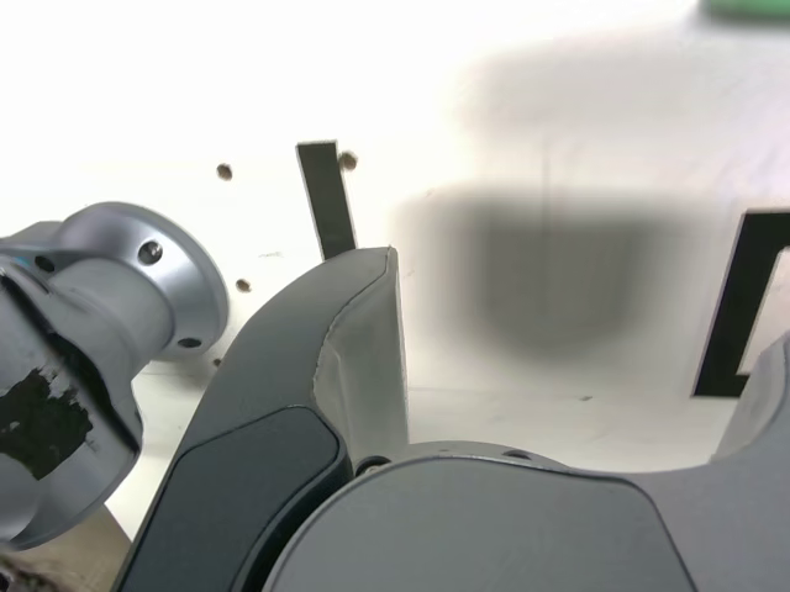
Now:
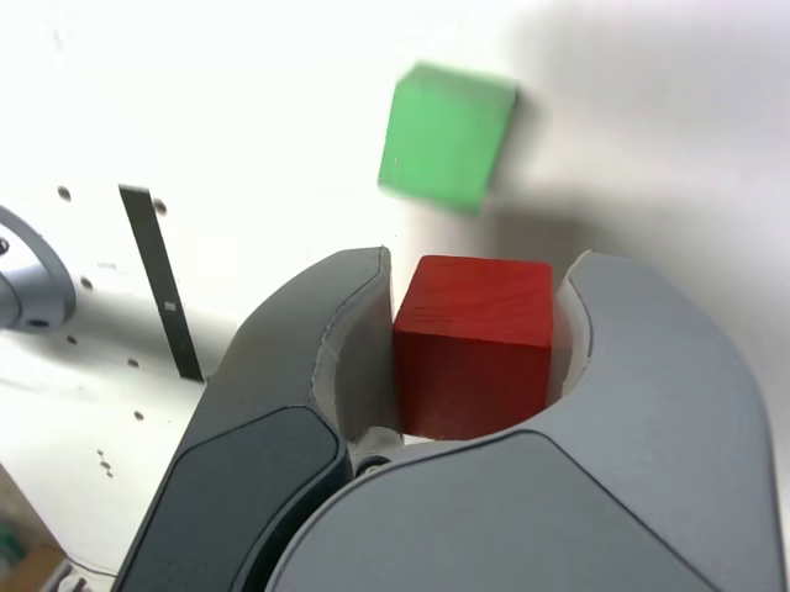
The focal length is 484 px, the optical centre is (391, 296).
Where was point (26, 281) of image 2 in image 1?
[181, 290]
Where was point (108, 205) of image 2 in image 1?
[279, 174]
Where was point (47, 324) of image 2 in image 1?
[199, 344]
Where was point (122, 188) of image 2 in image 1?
[302, 145]
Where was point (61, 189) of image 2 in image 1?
[221, 167]
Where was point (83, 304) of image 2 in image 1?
[236, 314]
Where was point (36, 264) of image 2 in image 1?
[192, 268]
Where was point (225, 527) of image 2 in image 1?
on the gripper
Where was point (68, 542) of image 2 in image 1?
out of view
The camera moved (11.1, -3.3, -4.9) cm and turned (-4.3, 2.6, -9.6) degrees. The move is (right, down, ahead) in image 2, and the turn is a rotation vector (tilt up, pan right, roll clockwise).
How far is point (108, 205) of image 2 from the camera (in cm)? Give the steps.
Same point in image 1: (279, 174)
Lens distortion: small
With the camera's turn undone = (279, 174) rotated by (4.3, -2.6, 9.6) degrees = (279, 114)
Shift in x = 279 − 108 = 171 px
Pixels from centre = 279 − 391 = -112 px
Depth = (focal length × move right − pixels from centre × move ahead) / shift = (484 × 11.1 − (-112) × (-4.9)) / 171 = (5372.4 − 548.8) / 171 = 4823.6 / 171 = 28.2 cm
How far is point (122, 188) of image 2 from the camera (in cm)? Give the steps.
Same point in image 1: (302, 145)
Lens distortion: small
With the camera's turn undone = (302, 145) rotated by (4.3, -2.6, 9.6) degrees = (307, 88)
Shift in x = 307 − 122 = 185 px
Pixels from centre = 307 − 391 = -84 px
Depth = (focal length × move right − pixels from centre × move ahead) / shift = (484 × 11.1 − (-84) × (-4.9)) / 185 = (5372.4 − 411.6) / 185 = 4960.8 / 185 = 26.8 cm
